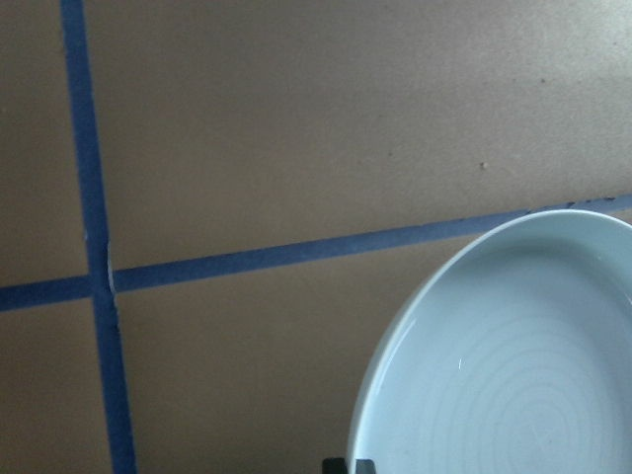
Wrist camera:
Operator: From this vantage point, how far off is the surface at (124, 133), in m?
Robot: 0.224 metres.
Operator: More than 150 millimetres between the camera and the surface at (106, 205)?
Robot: Yes
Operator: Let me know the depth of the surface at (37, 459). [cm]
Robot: Approximately 20.1 centimetres.
